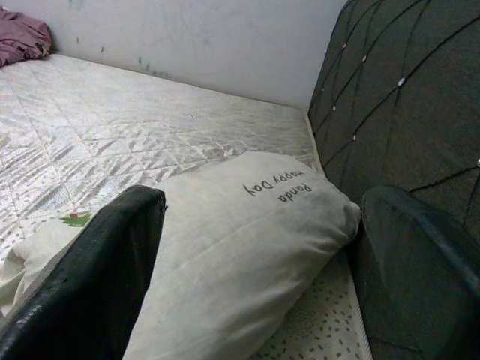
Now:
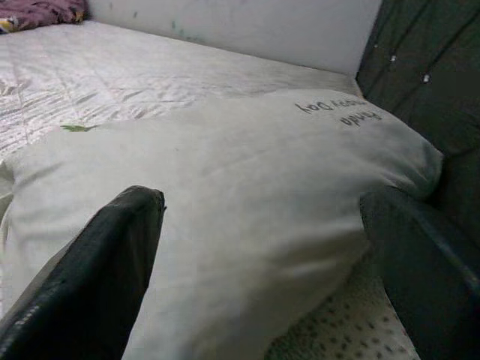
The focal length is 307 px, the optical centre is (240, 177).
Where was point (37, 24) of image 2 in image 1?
[3, 62]
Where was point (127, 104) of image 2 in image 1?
[102, 158]
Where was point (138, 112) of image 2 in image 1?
[112, 166]
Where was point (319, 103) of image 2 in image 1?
[262, 183]
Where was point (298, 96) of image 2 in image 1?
[247, 174]
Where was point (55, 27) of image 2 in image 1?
[22, 65]
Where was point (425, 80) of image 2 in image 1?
[354, 139]
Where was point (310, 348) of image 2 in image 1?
out of view
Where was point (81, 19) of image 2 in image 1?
[47, 53]
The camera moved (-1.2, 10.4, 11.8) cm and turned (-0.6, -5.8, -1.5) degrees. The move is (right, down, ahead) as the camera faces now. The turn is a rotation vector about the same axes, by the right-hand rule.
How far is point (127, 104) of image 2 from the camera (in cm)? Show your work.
Same point in image 1: (102, 158)
Lens distortion: small
Corrected for the turn = (102, 158) rotated by (0.6, 5.8, 1.5) degrees = (138, 152)
Parallax in y = 152 − 104 = 48 px
Pixels from centre = 152 − 177 = -25 px
Depth = (focal length × move down − pixels from centre × move ahead) ÷ parallax = (307 × 10.4 − (-25) × 11.8) ÷ 48 = (3192.8 − (-295)) ÷ 48 = 3487.8 ÷ 48 = 72.7 cm
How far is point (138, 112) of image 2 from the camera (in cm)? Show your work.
Same point in image 1: (112, 166)
Lens distortion: small
Corrected for the turn = (112, 166) rotated by (0.6, 5.8, 1.5) degrees = (147, 160)
Parallax in y = 160 − 112 = 48 px
Pixels from centre = 160 − 177 = -17 px
Depth = (focal length × move down − pixels from centre × move ahead) ÷ parallax = (307 × 10.4 − (-17) × 11.8) ÷ 48 = (3192.8 − (-200.6)) ÷ 48 = 3393.4 ÷ 48 = 70.7 cm
